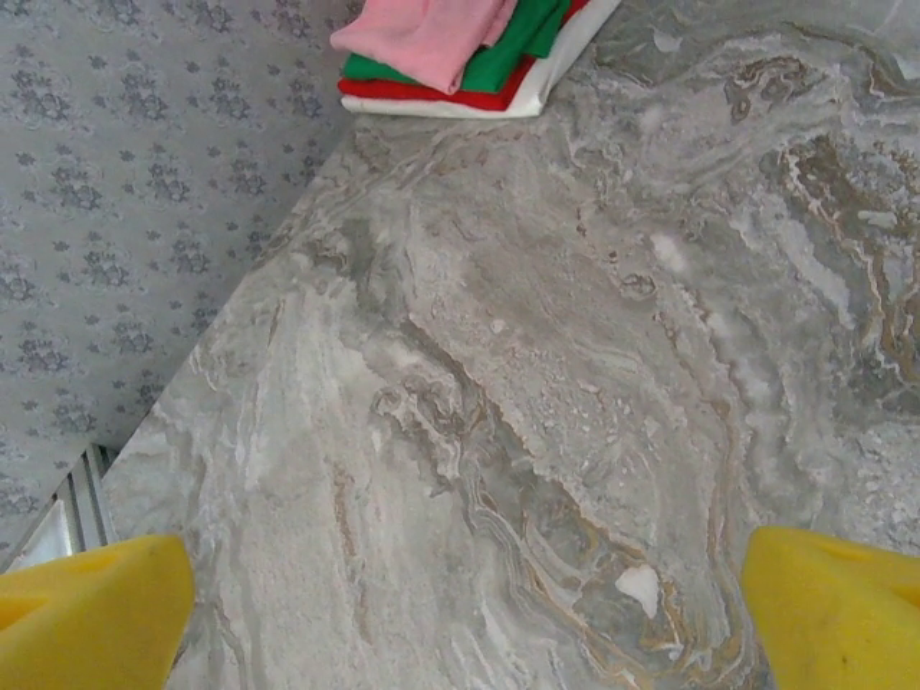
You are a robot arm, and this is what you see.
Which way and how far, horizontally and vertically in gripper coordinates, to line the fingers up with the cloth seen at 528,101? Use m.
0.052 to the right, 0.059 up

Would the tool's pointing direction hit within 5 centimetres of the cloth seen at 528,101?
No

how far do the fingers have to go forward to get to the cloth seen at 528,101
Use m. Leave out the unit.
0.400

